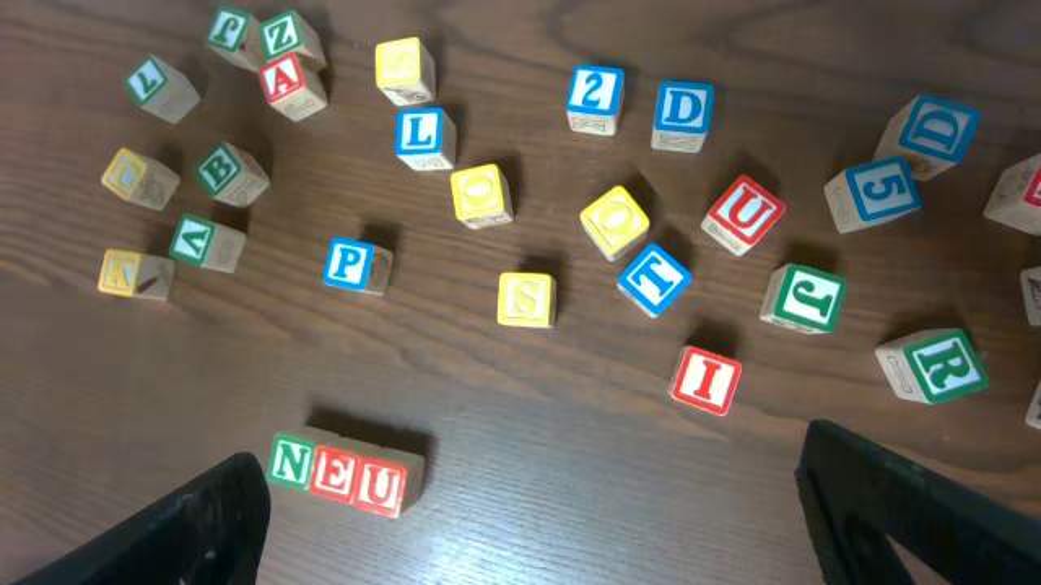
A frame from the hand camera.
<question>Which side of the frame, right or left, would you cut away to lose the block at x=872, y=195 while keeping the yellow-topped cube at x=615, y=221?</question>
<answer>right</answer>
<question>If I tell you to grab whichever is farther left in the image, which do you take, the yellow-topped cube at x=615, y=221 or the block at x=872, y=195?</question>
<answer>the yellow-topped cube</answer>
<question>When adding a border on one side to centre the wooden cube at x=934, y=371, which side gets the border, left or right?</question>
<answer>right</answer>
